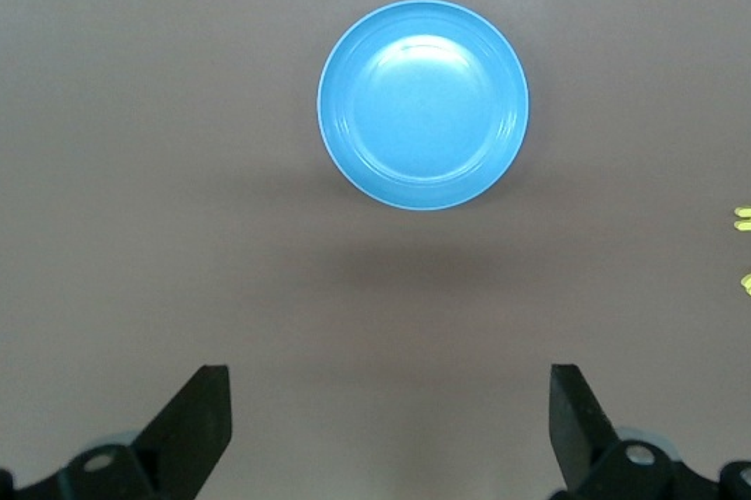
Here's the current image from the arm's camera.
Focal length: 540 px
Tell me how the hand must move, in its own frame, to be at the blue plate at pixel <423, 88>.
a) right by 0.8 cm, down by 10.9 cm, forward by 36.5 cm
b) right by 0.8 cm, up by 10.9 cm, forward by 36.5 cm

b)

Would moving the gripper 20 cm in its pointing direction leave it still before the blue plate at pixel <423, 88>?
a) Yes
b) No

a)

